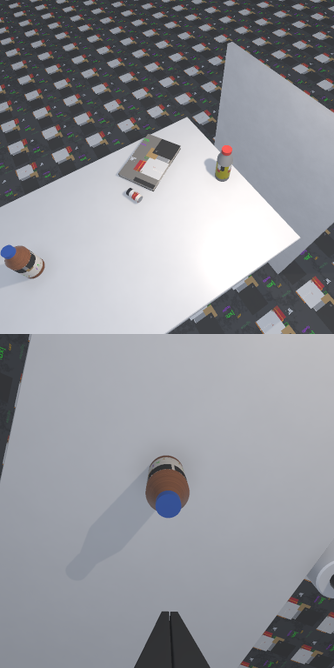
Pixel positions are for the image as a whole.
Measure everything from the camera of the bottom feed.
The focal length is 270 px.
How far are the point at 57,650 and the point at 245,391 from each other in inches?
25.06

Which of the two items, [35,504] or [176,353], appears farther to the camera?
[35,504]

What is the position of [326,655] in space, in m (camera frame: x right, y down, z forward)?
(0.931, 0.904, 1.643)

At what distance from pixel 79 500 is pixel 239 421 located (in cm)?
29.2

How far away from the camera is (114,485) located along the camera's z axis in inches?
18.06

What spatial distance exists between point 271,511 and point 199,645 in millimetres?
334

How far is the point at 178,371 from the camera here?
39.8cm

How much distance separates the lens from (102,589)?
53.7 centimetres

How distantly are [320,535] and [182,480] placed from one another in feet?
1.02

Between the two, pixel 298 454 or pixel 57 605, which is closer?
pixel 298 454

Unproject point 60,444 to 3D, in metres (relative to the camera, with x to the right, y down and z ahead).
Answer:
(-0.171, -0.091, 0.431)

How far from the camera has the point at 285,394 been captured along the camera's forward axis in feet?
1.36

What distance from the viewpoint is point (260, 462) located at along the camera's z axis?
0.45m

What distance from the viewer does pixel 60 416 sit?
1.365 ft

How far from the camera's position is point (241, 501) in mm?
475

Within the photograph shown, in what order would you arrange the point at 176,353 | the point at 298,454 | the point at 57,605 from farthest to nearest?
the point at 57,605 > the point at 298,454 > the point at 176,353

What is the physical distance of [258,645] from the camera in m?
1.61

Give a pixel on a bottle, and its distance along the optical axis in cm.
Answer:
(167, 486), 33.1 cm
